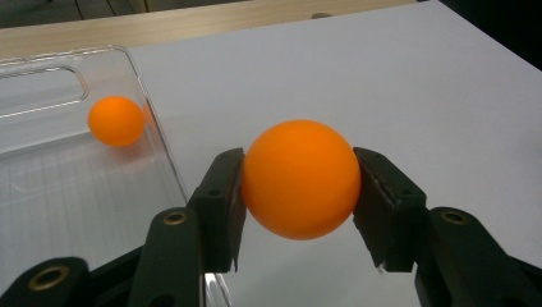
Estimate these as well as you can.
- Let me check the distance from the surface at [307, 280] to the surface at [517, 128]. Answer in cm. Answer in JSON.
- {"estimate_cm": 33.7}
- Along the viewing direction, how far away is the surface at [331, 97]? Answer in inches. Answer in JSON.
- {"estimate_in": 12.6}
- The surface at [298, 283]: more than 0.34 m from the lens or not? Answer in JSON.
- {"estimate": false}
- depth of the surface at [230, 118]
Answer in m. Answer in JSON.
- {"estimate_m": 0.278}
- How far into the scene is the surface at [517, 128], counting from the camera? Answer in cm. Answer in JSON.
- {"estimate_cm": 34.2}
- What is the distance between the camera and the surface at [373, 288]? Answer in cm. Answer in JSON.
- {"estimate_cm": 20.6}
